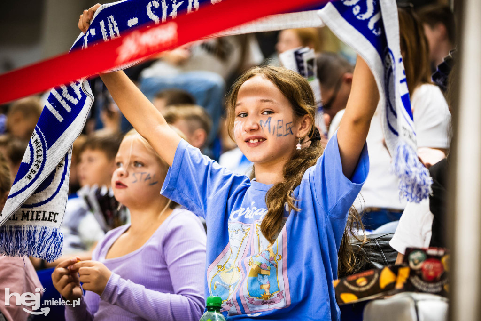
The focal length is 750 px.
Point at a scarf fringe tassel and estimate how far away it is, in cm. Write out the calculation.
Pixel: (411, 174)
Opposite edges: (399, 140), (421, 200)
Apparent size = √((421 − 399)² + (200 − 140)²) = 64 px
Real size ≈ 12.0 cm
Depth = focal length × real size / apparent size = 750 × 12.0 / 64 = 140.6 cm
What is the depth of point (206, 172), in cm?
186.0
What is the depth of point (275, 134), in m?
1.770
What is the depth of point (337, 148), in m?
1.562
